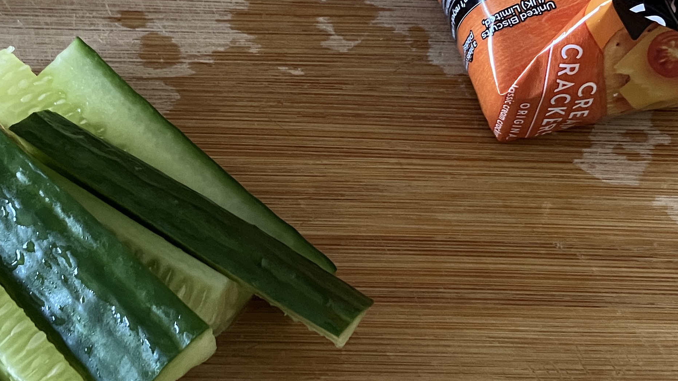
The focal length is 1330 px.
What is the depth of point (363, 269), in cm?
31.8
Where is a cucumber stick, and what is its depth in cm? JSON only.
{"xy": [199, 225], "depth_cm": 28.7}
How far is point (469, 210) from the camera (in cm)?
32.6
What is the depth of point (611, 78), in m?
0.315
